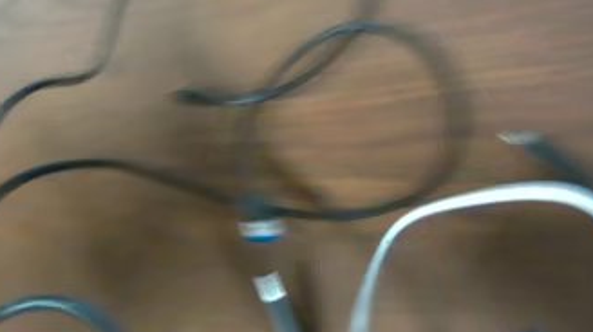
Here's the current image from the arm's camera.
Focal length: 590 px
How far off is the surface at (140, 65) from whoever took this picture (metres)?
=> 0.430 m
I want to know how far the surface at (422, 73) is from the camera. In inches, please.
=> 13.2 in
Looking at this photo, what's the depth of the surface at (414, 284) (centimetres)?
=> 28.0 cm
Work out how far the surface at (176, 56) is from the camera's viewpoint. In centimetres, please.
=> 41.9 cm
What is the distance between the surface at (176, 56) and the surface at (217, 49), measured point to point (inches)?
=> 1.4 in
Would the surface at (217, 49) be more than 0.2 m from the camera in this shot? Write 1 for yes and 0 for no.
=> 1
